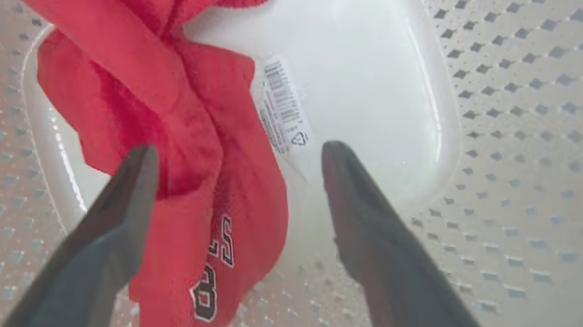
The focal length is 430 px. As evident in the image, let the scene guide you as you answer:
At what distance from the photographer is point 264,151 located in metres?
0.252

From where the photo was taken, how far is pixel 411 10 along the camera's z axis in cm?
26.7

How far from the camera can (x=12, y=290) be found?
0.583 ft

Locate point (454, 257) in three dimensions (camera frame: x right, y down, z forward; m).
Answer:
(0.080, 0.046, 0.222)

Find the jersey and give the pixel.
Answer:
(149,3)

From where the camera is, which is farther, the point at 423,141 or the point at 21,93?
the point at 423,141

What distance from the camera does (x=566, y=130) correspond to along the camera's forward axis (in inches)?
8.24

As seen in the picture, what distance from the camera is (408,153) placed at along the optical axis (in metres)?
0.279

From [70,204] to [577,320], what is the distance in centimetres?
24.3

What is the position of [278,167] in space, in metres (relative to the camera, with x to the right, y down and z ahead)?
(-0.009, 0.003, 0.265)

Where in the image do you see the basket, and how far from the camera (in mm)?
[477, 47], 249 mm

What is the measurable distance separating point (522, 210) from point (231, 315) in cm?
15.3

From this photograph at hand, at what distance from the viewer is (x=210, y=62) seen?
0.240 m

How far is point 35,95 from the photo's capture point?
0.745ft

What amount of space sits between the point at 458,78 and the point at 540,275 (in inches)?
5.02

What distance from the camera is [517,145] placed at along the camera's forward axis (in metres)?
0.240

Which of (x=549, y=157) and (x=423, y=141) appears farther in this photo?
(x=423, y=141)

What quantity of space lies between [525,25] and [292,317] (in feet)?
0.603
